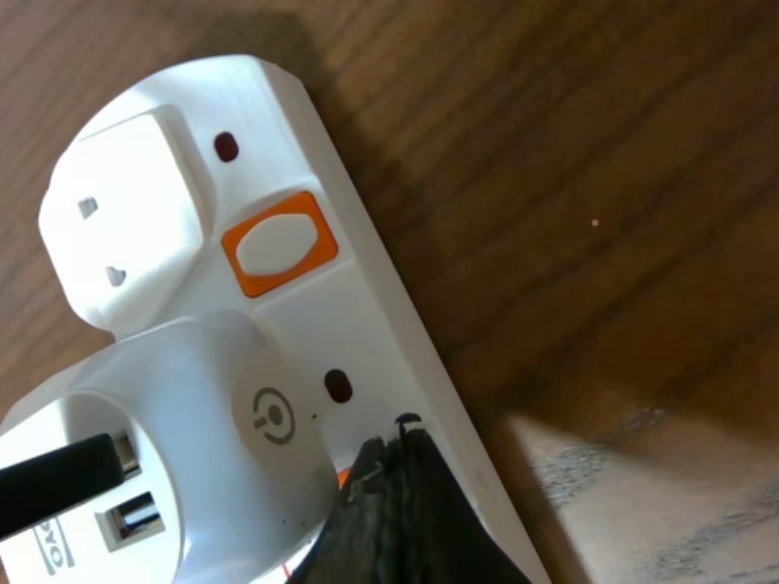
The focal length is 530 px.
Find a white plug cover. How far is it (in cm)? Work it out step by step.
Location: (119, 219)
Edges: (88, 139), (157, 312)
Size in pixels = √((157 - 88)² + (312 - 139)²) = 186 px
Actual size ≈ 4.4 cm
Distance = focal length × actual size / size in pixels = 530 × 4.4 / 186 = 12.5 cm
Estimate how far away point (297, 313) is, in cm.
10.7
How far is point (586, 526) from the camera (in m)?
0.110
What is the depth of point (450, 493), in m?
0.074
